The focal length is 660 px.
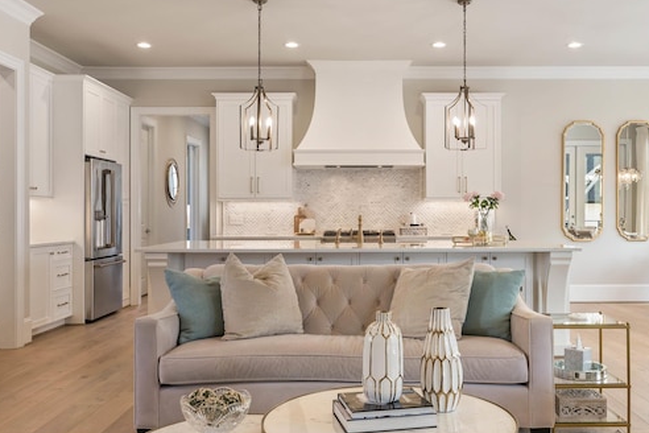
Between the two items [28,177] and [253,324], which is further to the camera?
[28,177]

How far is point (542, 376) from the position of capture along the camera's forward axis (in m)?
2.97

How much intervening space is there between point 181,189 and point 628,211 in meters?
6.27

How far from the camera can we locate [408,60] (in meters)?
7.36

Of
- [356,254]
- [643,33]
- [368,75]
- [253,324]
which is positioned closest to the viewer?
[253,324]

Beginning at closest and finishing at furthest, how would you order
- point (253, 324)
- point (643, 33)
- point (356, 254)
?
point (253, 324) < point (356, 254) < point (643, 33)

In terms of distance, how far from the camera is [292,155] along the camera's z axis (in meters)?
7.64

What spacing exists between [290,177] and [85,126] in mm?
2249

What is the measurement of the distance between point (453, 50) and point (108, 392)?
4.79 metres

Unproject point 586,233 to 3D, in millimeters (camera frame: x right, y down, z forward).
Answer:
(3147, 200, 7740)

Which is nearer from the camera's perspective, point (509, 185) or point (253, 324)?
point (253, 324)

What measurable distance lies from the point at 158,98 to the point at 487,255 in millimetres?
4761

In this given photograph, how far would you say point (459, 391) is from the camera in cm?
217

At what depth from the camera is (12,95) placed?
17.9ft

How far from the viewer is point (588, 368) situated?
10.7 feet

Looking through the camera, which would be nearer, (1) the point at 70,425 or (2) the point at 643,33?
(1) the point at 70,425

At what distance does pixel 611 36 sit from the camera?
6.25m

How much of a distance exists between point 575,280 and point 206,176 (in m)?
6.56

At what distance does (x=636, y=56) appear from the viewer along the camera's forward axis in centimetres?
707

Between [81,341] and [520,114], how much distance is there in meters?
5.35

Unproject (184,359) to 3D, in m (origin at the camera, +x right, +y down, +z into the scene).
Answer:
(-0.65, 0.66, 3.11)

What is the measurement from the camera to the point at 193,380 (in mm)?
3101

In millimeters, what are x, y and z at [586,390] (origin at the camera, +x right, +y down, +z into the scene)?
(1346, 892, 3331)
